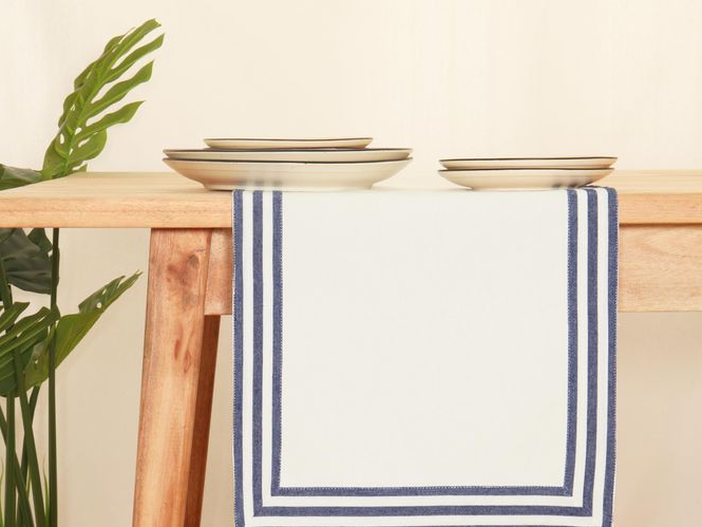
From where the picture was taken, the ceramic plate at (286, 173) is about 1.58 m away.
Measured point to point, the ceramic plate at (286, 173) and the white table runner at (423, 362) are 0.25 m apart.
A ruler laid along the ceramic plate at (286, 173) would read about 0.25 m.
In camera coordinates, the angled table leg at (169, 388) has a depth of 1.55 m.
